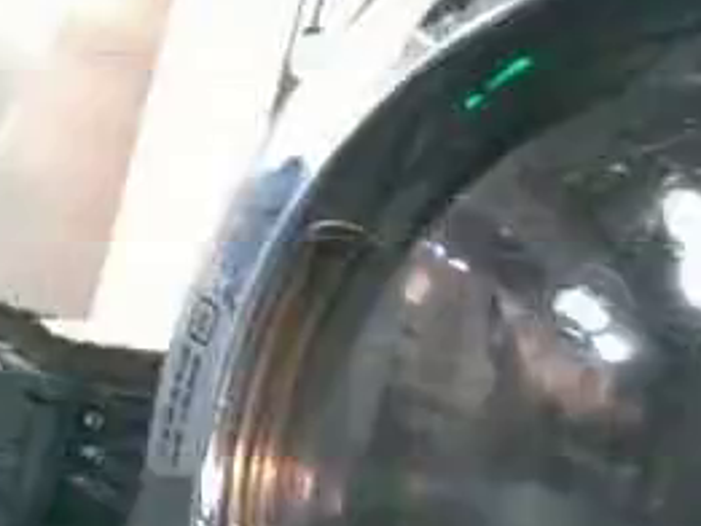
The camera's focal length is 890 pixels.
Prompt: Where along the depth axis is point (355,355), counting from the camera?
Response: about 18.2 inches

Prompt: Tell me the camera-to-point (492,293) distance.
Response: about 17.5 inches

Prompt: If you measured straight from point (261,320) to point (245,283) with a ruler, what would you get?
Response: about 0.8 inches

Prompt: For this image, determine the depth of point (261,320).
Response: about 17.4 inches

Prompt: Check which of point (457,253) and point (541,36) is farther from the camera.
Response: point (457,253)

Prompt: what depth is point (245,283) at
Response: about 17.2 inches

